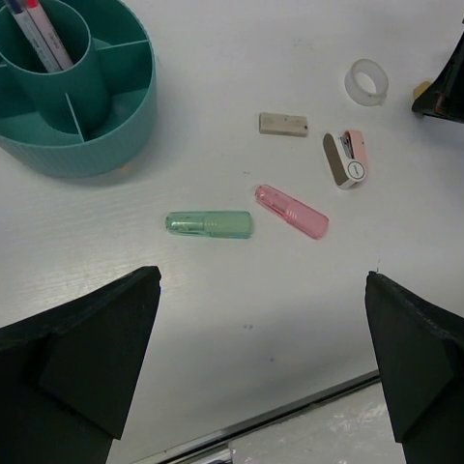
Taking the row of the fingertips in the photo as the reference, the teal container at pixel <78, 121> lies above it.
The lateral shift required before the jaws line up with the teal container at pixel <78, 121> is 15.3cm to the left.
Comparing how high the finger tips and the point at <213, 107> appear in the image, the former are lower.
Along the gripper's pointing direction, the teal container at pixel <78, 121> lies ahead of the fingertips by 17.8cm.
